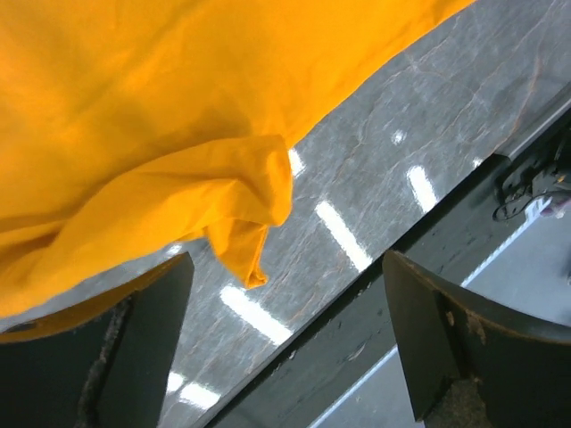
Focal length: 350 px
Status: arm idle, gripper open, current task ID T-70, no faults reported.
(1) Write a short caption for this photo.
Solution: Orange cloth on a glossy grey surface
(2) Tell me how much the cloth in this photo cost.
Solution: I can't tell what the cloth cost from a photo.
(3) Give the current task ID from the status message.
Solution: T-70
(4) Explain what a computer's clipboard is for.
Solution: It temporarily holds copied or cut data so that it can be pasted elsewhere.
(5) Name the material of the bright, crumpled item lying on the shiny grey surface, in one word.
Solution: Fabric
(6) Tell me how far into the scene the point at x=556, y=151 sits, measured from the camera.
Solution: 14.8 inches, roughly.
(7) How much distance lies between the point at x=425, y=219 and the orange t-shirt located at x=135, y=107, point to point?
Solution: The distance is about 11.0 inches.
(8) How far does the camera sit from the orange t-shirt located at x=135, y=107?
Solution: That's 7.5 inches.
